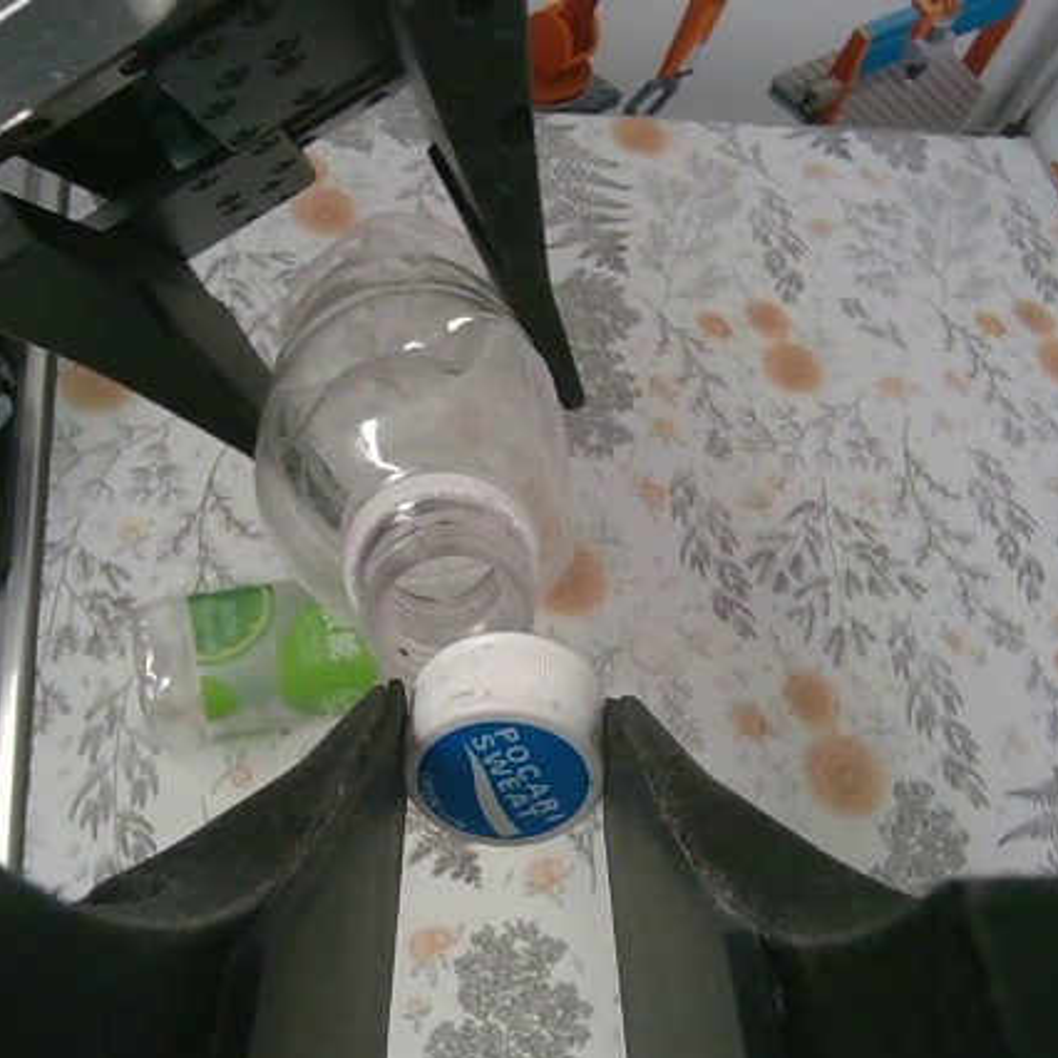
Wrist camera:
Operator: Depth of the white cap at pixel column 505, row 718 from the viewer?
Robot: Depth: 13 cm.
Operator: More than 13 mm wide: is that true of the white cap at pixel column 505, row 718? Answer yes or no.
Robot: yes
